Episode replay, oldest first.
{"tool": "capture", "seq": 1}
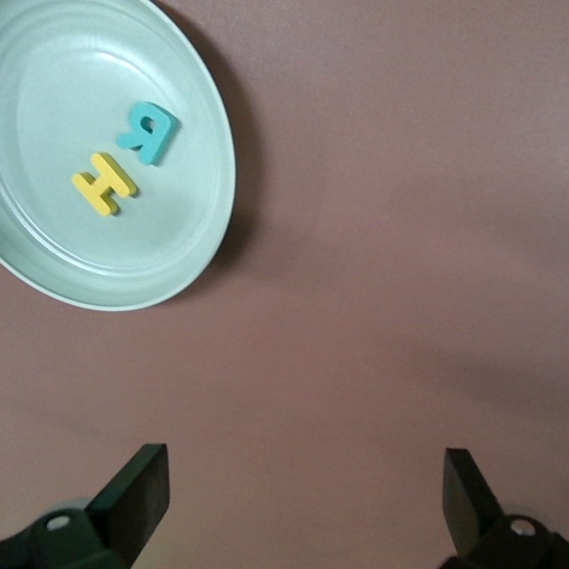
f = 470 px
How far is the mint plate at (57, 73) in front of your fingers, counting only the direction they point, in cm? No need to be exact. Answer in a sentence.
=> The approach depth from the fingertips to the mint plate at (57, 73) is about 14cm.
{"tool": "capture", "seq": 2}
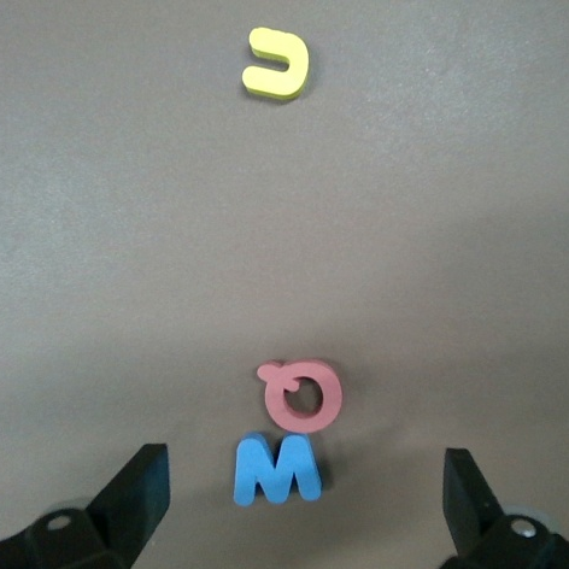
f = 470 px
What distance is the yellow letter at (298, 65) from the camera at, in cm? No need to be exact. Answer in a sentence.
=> Along the camera's viewing axis, the yellow letter at (298, 65) is 18cm out.
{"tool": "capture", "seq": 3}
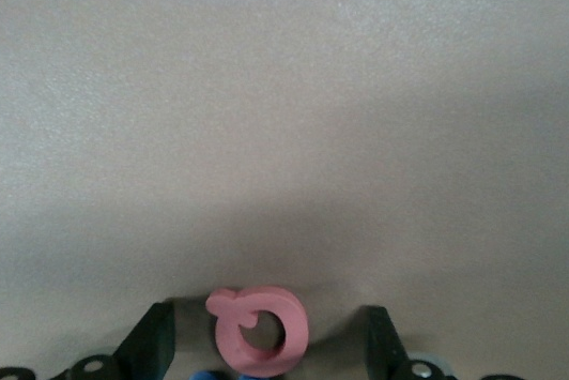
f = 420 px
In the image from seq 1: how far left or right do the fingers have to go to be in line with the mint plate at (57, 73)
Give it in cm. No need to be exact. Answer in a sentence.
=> The horizontal offset in the image from the tool tip to the mint plate at (57, 73) is 16cm to the left.
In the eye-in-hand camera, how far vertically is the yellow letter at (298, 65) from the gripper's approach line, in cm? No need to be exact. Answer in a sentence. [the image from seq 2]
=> In the wrist view, the vertical jog that puts the tool tip in line with the yellow letter at (298, 65) is 15cm up.
